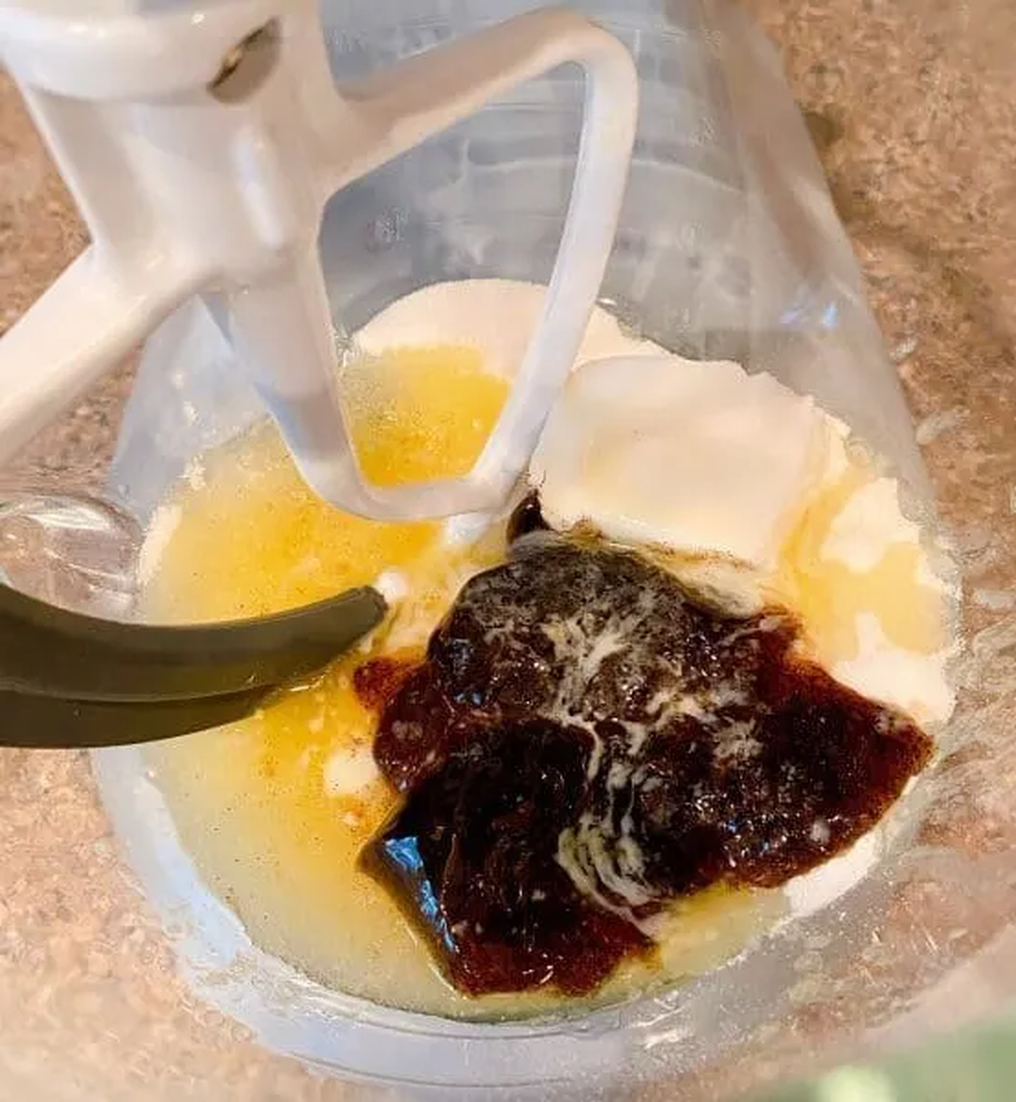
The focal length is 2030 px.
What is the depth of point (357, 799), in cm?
44.3
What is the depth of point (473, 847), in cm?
41.3
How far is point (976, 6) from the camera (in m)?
0.50
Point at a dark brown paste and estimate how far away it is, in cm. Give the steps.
Location: (610, 766)
Edges: (368, 849), (897, 711)
Size in the image = sqrt((897 - 368)**2 + (849 - 711)**2) = 547 px
True size ~ 11.5 cm
Distance from the camera = focal length * true size / size in the image = 2030 * 11.5 / 547 = 42.7 cm
